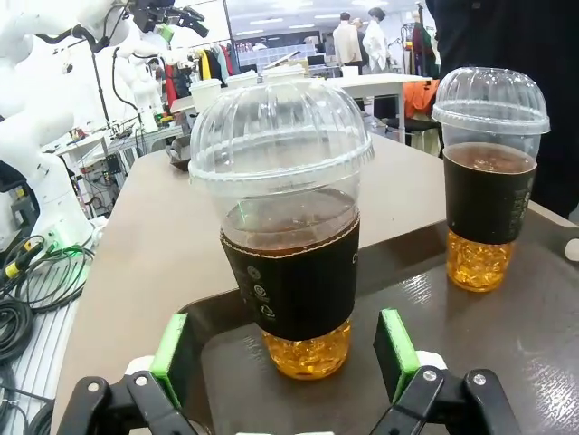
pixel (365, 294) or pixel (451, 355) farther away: pixel (365, 294)
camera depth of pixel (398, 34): 5.28 metres
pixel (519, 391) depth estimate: 0.16 metres
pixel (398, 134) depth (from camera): 2.75 metres
